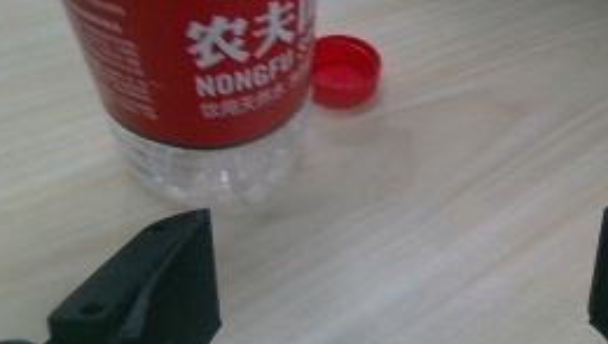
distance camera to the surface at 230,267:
16 centimetres
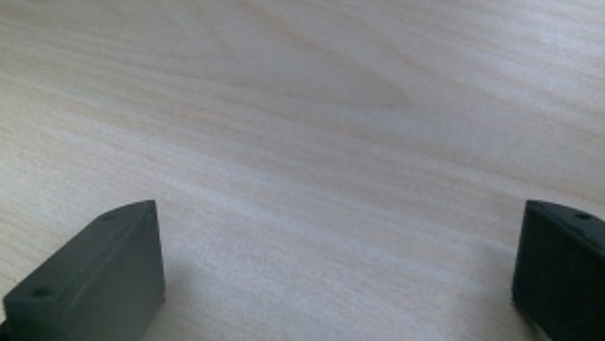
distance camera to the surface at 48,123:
13 centimetres
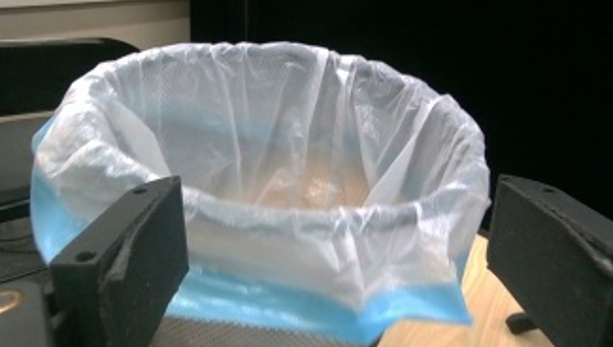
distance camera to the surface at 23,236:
131 centimetres
